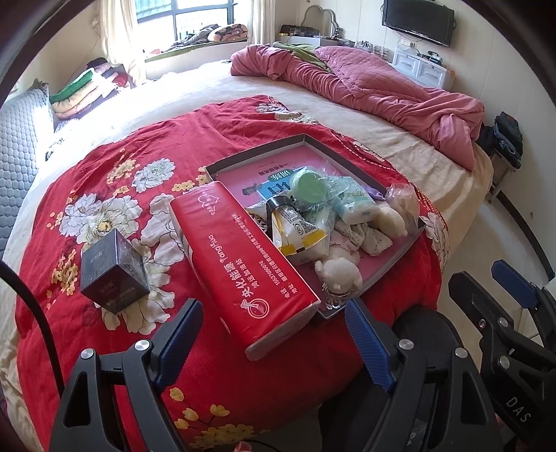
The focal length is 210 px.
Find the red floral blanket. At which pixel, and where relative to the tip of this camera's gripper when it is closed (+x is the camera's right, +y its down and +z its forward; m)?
(114, 195), offset (-0.342, -0.137, 0.220)

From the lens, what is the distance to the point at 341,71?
0.66m

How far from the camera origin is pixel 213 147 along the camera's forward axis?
16.75 inches

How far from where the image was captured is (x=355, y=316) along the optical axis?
0.10 metres

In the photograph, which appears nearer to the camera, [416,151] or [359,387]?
[359,387]

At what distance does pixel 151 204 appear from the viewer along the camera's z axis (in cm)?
32.0

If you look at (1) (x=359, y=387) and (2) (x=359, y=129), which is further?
(2) (x=359, y=129)

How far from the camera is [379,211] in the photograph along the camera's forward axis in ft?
0.82

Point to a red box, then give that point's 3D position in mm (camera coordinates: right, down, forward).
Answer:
(239, 257), at (-30, 12, 178)

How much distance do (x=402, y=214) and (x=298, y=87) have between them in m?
0.80

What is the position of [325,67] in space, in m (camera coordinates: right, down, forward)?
(0.239, -0.841, 0.744)

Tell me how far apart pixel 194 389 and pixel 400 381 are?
21.2cm

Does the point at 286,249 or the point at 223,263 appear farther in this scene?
the point at 286,249

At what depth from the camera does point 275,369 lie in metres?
0.20

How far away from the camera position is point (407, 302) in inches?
9.58

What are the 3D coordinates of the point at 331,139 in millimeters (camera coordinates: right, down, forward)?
(124, -232, 428)

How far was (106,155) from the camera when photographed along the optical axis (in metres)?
0.43

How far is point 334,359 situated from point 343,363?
0.042 ft

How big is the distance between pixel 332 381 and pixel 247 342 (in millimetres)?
142
